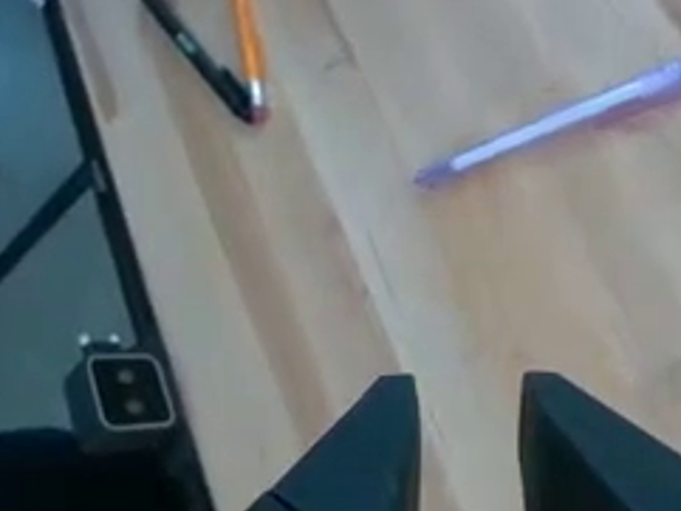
Input: What's the distance to the surface at (411, 272) from the camera position? (Unit: cm) Number only.
Output: 42
Input: Let me know the depth of the surface at (575, 142). (Unit: cm) Number only.
Output: 37
Input: Which one is deeper in the image, the surface at (555, 100) or the surface at (145, 46)?
Output: surface at (145, 46)
Input: distance camera the surface at (659, 173)
(Unit: cm) Number only.
Output: 34
Input: The surface at (12, 362) to the surface at (555, 100), how far? (Unit: cm) Number only.
Output: 202
